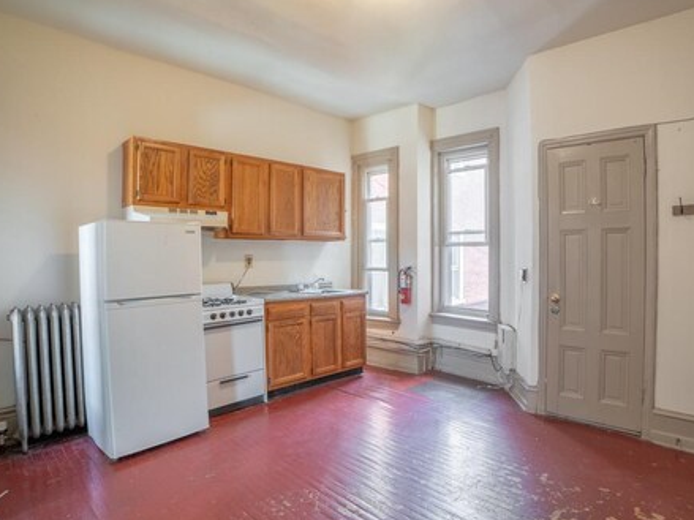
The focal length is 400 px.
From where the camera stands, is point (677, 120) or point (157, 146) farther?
point (157, 146)

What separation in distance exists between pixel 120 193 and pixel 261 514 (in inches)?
109

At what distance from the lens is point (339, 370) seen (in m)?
4.35

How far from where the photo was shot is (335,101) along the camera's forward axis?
463 centimetres

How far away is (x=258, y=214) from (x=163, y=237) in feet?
3.87

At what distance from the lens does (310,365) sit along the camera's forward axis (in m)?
4.15

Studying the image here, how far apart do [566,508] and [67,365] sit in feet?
11.2

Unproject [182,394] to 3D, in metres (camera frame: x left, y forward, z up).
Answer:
(1.16, 3.17, -0.99)

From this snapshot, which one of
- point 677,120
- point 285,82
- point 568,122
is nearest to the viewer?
point 677,120

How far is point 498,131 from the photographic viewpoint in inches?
156

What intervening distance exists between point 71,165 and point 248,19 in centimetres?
179

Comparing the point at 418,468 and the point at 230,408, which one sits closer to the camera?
the point at 418,468

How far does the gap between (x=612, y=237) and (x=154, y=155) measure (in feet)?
12.1

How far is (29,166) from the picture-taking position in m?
3.33

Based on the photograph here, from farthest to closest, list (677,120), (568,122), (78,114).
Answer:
(78,114)
(568,122)
(677,120)

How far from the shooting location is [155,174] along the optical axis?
354 centimetres

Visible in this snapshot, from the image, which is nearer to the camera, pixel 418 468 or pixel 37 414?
pixel 418 468

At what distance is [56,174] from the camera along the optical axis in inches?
135

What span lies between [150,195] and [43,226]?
74 cm

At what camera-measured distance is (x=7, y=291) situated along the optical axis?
3.26 meters

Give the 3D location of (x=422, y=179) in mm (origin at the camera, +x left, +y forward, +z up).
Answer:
(-909, 4499, 924)

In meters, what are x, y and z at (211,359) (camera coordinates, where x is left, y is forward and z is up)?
(1.07, 3.52, -0.82)

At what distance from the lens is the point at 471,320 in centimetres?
417
